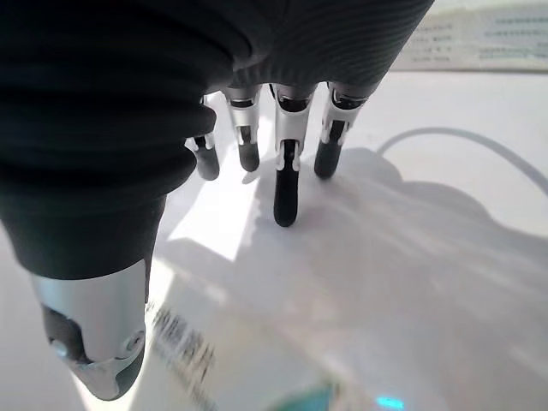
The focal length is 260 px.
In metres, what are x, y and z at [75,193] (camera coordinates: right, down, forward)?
(-0.035, -0.002, 0.047)

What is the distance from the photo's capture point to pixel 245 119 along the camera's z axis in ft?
0.397

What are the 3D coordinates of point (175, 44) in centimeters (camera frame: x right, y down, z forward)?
(-1.7, -2.9, 4.7)

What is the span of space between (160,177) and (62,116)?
2.0cm

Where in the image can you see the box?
(258, 360)

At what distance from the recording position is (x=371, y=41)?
0.244 ft

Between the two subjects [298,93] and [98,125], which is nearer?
[98,125]

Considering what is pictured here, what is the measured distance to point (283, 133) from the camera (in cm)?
11.8

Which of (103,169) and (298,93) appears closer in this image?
(103,169)

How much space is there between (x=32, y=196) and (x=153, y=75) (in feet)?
0.096

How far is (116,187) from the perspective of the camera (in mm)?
51

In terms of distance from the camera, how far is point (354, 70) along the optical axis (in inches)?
3.45

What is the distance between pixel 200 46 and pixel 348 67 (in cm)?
5.4

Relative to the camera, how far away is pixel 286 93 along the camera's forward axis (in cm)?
10.5

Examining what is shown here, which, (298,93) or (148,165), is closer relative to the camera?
(148,165)

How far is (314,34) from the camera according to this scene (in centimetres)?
7.1

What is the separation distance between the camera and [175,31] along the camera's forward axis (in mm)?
46
